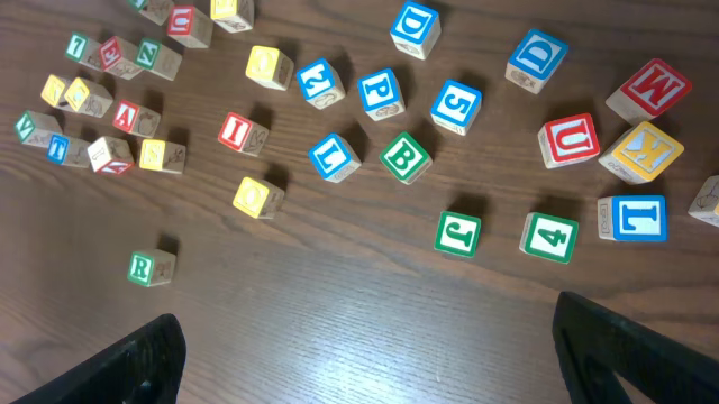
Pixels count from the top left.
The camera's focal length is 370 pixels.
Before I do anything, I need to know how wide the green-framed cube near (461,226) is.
3.0cm
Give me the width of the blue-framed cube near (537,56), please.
3.2cm
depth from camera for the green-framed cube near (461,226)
27.4cm
